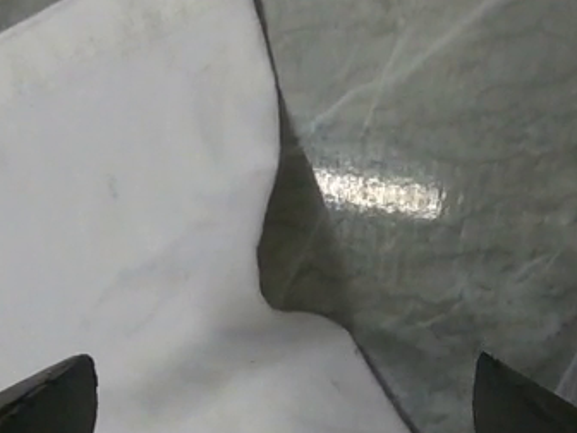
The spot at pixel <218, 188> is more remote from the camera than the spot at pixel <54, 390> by 7.5 cm.
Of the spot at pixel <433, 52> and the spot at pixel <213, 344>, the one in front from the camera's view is the spot at pixel <433, 52>.
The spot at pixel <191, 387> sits 20.5 cm from the camera.
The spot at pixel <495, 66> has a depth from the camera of 16.3 cm.
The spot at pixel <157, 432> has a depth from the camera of 21.1 cm.
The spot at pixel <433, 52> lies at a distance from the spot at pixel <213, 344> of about 10.2 cm.
